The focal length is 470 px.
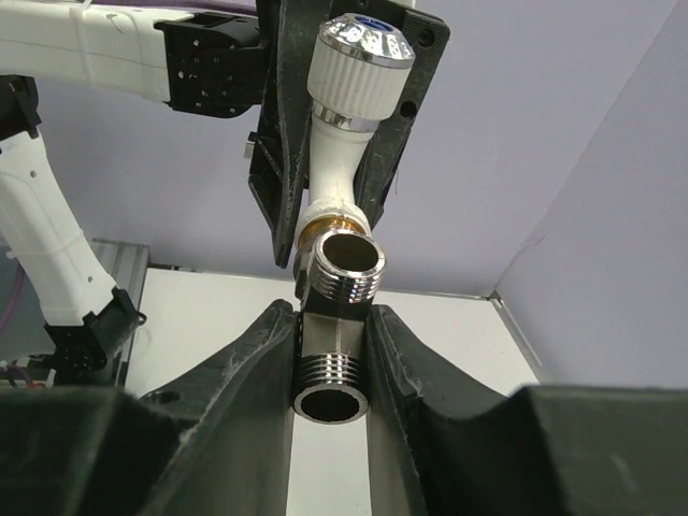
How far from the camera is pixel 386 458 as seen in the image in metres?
0.088

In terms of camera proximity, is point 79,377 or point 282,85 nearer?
point 282,85

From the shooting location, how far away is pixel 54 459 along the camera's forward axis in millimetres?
30

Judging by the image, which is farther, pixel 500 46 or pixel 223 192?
pixel 223 192

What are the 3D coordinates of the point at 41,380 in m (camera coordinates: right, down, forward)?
(-0.377, 0.152, 0.568)

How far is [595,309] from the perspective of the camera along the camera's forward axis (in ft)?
2.630

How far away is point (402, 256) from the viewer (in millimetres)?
945

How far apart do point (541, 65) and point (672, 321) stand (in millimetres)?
432

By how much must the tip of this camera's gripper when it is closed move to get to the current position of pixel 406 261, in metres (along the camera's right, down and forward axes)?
(0.133, -0.010, 0.807)

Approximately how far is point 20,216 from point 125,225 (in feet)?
1.220

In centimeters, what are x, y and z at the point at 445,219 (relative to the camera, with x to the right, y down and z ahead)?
(19.7, -7.4, 90.3)

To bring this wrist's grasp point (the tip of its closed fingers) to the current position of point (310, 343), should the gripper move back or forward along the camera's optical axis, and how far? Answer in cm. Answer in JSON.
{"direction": "back", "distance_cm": 2.3}

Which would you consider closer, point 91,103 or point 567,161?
point 91,103

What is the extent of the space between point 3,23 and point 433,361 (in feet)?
1.260

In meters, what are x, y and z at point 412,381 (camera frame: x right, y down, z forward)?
(0.012, 0.022, 0.083)

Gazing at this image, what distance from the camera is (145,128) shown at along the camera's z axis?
2.219 ft

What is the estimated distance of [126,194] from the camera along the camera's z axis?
2.429 feet

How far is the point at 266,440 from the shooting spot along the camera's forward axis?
82 mm

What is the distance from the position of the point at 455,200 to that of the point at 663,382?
435mm

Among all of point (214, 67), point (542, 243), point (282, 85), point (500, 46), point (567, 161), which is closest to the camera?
point (282, 85)

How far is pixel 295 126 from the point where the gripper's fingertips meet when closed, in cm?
8.8

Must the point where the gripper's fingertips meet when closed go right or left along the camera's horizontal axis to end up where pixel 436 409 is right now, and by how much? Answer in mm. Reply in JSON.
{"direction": "right", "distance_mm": 17}

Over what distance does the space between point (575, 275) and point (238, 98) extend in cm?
74.4

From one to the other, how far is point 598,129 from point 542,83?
0.161 m

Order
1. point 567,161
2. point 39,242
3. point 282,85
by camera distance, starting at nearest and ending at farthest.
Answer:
1. point 282,85
2. point 39,242
3. point 567,161

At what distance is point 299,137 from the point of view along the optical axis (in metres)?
0.196

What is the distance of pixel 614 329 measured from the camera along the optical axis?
0.761 m
